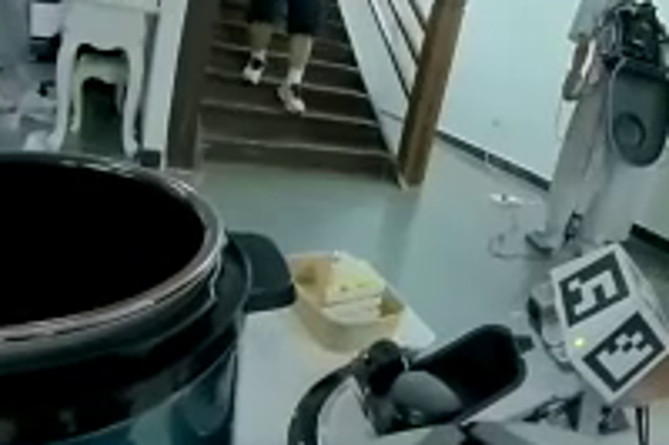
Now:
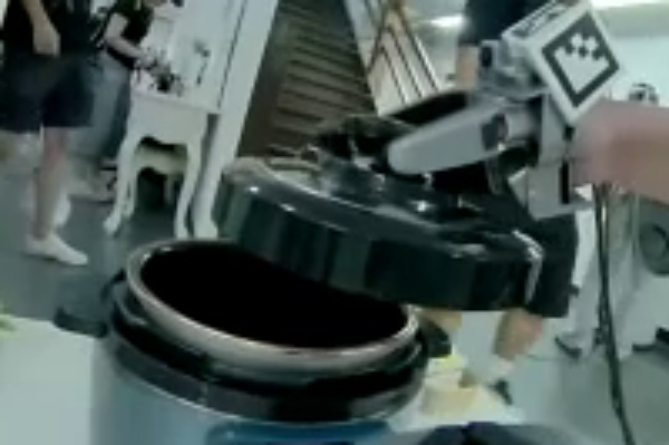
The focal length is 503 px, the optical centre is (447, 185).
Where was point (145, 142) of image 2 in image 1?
[84, 51]
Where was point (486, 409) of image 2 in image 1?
[412, 339]
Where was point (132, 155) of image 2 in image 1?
[71, 67]
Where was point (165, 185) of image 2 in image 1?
[114, 94]
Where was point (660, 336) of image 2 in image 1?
[634, 232]
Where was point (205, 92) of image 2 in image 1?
out of view
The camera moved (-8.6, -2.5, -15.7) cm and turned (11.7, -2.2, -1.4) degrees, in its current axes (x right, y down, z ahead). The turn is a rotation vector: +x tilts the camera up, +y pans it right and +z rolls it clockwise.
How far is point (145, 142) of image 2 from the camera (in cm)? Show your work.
Match in image 1: (84, 51)
Lens distortion: too large to triangulate
Depth by eye ≈ 252.3 cm
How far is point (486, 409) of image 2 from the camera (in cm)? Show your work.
Match in image 1: (412, 339)
Lens distortion: too large to triangulate
Depth by eye ≈ 72.4 cm
